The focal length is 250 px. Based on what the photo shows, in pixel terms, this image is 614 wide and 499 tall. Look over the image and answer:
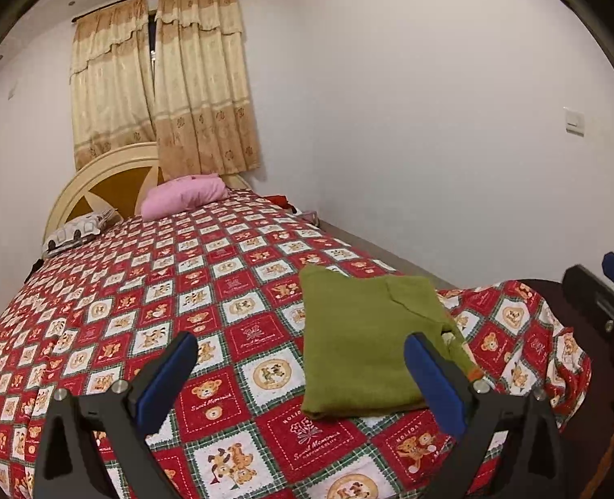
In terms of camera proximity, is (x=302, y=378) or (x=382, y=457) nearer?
(x=382, y=457)

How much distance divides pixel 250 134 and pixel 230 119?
0.636 ft

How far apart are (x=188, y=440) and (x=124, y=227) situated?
1306mm

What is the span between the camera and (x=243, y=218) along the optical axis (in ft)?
2.939

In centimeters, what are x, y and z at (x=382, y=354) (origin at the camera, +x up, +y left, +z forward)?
(-10.7, -7.8, 22.9)

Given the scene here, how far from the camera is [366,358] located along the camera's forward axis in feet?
0.752

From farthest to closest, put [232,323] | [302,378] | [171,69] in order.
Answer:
[171,69] → [232,323] → [302,378]

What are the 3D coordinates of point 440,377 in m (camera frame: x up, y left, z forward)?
(-0.047, -0.050, 0.074)

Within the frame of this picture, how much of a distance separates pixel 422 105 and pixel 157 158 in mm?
1619

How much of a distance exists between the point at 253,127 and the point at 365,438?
1.889 meters

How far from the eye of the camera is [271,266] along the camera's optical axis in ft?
1.713

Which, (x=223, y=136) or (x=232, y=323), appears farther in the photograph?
(x=223, y=136)

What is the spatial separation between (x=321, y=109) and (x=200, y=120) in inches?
34.76

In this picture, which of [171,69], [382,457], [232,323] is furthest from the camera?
[171,69]

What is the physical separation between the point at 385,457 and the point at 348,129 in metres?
1.707

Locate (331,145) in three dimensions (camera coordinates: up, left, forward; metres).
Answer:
(0.773, -0.186, 1.716)

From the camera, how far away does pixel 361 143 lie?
147.3 cm

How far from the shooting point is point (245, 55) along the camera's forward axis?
1.407 meters

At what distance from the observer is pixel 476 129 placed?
80.5 cm

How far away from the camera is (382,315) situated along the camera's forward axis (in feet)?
0.914

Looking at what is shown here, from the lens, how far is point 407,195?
1300 millimetres

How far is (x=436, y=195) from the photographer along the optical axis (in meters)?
1.127

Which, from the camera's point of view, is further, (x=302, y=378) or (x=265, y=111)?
(x=265, y=111)
